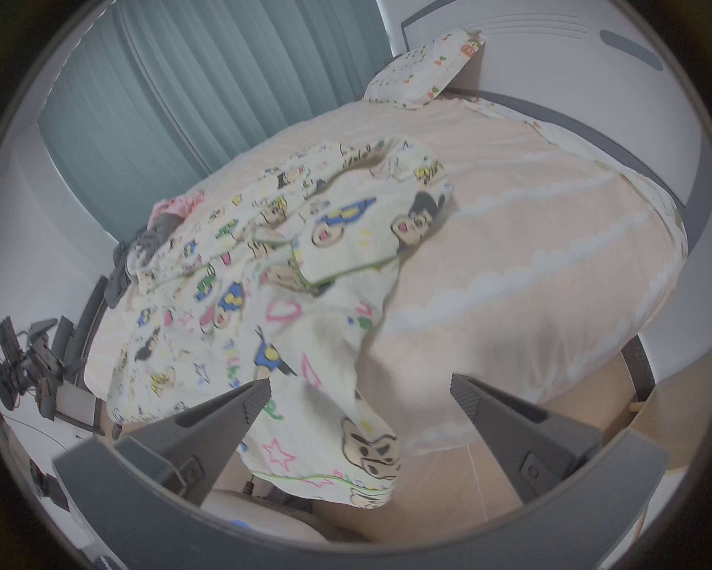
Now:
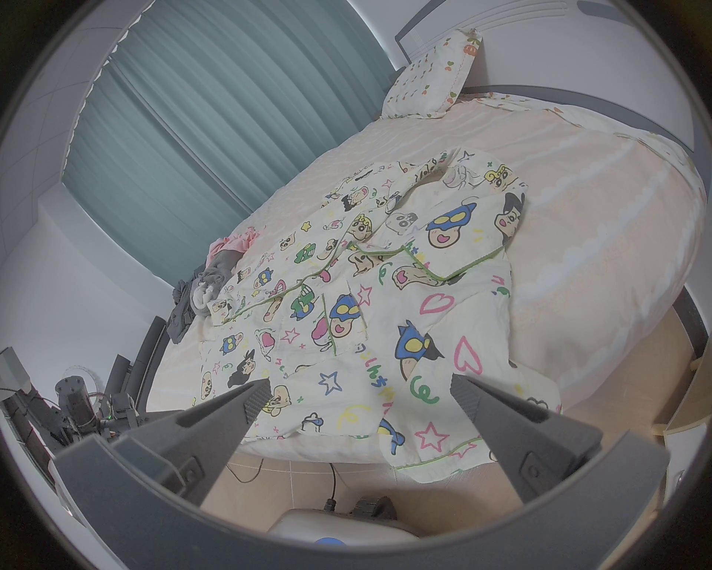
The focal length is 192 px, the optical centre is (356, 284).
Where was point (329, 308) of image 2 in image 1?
[220, 294]
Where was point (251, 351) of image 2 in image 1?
[158, 327]
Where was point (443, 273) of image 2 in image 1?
[312, 277]
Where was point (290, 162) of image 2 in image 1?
[260, 128]
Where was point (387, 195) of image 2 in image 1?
[315, 178]
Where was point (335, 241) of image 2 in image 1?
[249, 221]
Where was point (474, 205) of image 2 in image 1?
[373, 200]
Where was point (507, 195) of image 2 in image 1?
[420, 195]
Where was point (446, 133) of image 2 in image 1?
[410, 124]
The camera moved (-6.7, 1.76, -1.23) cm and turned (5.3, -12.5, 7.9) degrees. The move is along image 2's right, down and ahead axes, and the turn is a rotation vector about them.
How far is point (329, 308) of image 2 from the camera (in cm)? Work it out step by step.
In image 1: (220, 294)
Lens distortion: too large to triangulate
Estimated depth ≈ 21.0 cm
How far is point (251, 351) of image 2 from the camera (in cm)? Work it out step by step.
In image 1: (158, 327)
Lens distortion: too large to triangulate
Estimated depth ≈ 24.5 cm
